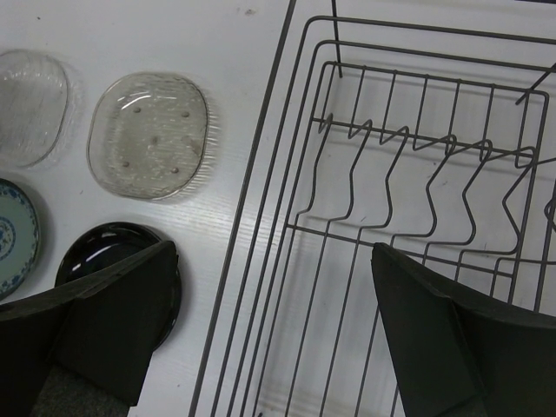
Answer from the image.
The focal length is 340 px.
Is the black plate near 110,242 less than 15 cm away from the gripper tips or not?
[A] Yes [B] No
B
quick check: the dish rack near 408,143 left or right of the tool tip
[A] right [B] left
A
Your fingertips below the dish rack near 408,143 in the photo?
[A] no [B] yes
B
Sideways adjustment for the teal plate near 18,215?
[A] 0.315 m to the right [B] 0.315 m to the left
B
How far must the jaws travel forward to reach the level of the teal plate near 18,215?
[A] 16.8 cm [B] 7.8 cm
A
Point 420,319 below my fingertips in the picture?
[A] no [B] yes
B
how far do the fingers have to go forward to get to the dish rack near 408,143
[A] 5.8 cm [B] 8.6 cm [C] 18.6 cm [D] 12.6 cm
C
